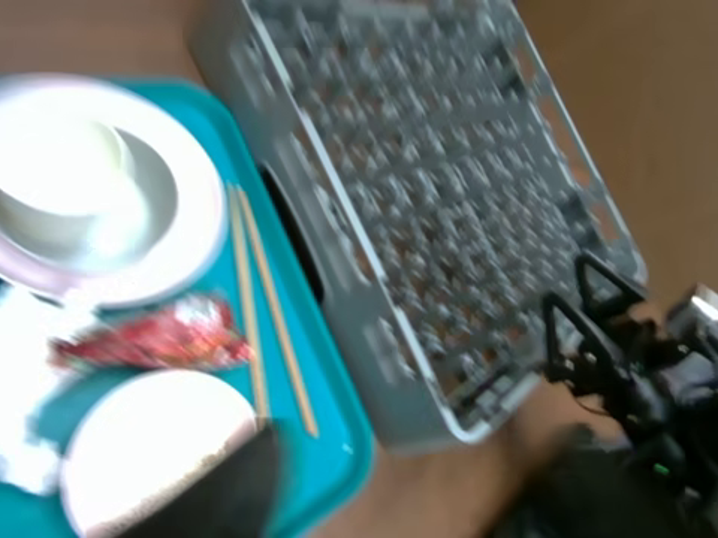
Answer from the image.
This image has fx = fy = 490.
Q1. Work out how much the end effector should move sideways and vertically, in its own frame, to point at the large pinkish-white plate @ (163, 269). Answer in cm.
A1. The gripper should go 20.9 centimetres left and 9.9 centimetres down.

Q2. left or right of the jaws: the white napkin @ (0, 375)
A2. Left!

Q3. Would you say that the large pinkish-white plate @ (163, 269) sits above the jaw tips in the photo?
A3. Yes.

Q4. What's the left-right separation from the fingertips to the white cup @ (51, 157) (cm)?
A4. About 22.9 centimetres left.

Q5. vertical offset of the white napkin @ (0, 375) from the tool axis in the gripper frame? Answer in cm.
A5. For the arm to point straight at the white napkin @ (0, 375), its up/down shift in the gripper frame is 11.7 centimetres down.

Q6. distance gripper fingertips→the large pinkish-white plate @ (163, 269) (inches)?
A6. Close to 14.3 inches.

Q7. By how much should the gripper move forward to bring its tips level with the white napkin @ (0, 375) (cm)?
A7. About 16.6 centimetres.

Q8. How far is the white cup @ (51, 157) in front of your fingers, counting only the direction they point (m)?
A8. The white cup @ (51, 157) is 0.225 metres ahead.

